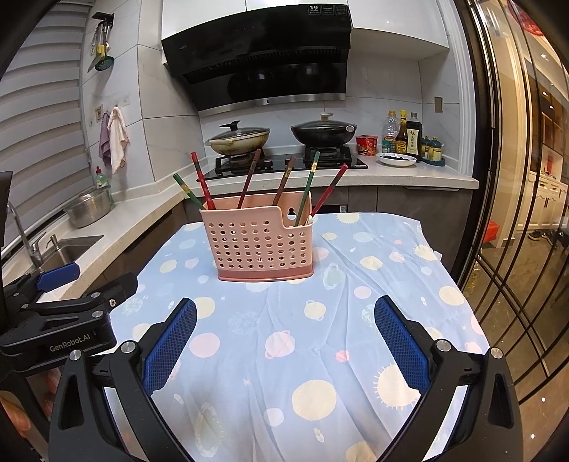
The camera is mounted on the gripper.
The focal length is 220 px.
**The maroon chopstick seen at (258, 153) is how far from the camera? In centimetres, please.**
34.9 cm

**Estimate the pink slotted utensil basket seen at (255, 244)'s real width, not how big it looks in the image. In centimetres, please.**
17.7 cm

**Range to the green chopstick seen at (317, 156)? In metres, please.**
0.363 m

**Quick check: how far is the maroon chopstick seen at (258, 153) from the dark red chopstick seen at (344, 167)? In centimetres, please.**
14.7 cm

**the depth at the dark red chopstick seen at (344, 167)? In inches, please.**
11.7 in

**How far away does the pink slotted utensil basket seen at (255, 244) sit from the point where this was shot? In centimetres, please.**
36.3 cm

